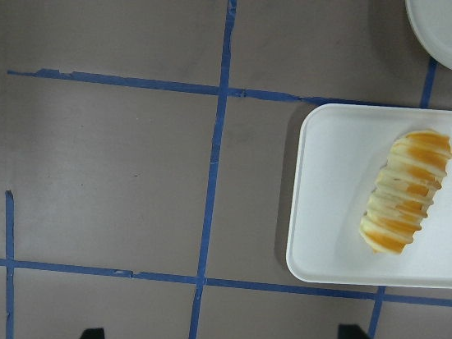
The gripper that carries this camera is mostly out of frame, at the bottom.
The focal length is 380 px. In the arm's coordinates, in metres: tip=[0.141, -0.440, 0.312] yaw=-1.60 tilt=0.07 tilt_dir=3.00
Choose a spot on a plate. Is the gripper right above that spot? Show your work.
Plate: at (347, 139)
Going straight down, the gripper lands at: (203, 203)
Error right in the picture: about 0.173 m
Error up in the picture: about 0.075 m
Picture right, in the arm's axes = (cos(yaw), sin(yaw)) = (cos(-1.60), sin(-1.60)) = (-0.029, -1.000)
Picture up, in the arm's axes = (-sin(yaw), cos(yaw)) = (1.000, -0.029)
Move = error right * picture right + error up * picture up = 0.173 * (-0.029, -1.000) + 0.075 * (1.000, -0.029) = (0.070, -0.175) m
Goal = tip + move = (0.141, -0.440) + (0.070, -0.175) = (0.211, -0.615) m
Length of the move = sqrt(0.070^2 + (-0.175)^2) = 0.188 m
Lined up (within 0.02 m)? 0.188 >= 0.02, so no
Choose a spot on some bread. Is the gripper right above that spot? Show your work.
Bread: at (408, 180)
Going straight down, the gripper lands at: (203, 203)
Error right in the picture: about 0.230 m
Error up in the picture: about 0.029 m
Picture right, in the arm's axes = (cos(yaw), sin(yaw)) = (cos(-1.60), sin(-1.60)) = (-0.029, -1.000)
Picture up, in the arm's axes = (-sin(yaw), cos(yaw)) = (1.000, -0.029)
Move = error right * picture right + error up * picture up = 0.230 * (-0.029, -1.000) + 0.029 * (1.000, -0.029) = (0.022, -0.231) m
Goal = tip + move = (0.141, -0.440) + (0.022, -0.231) = (0.163, -0.671) m
Length of the move = sqrt(0.022^2 + (-0.231)^2) = 0.232 m
Lined up (within 0.02 m)? 0.232 >= 0.02, so no
